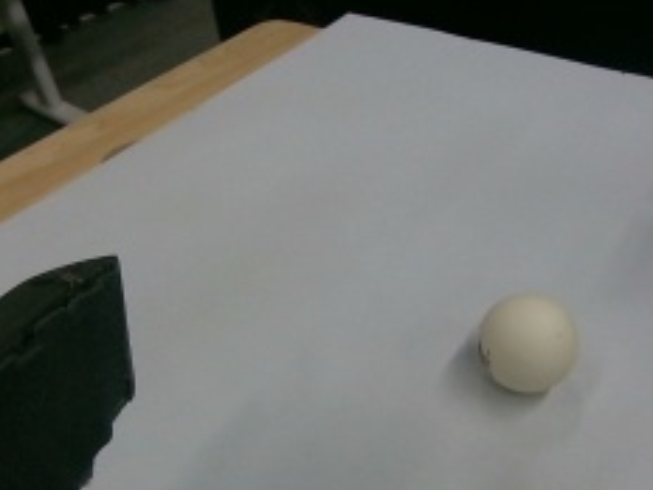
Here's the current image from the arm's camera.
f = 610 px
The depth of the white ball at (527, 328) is 0.23 metres.
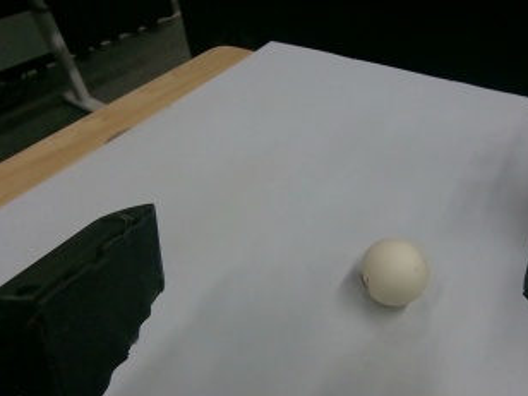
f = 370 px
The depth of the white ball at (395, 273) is 0.20 metres.
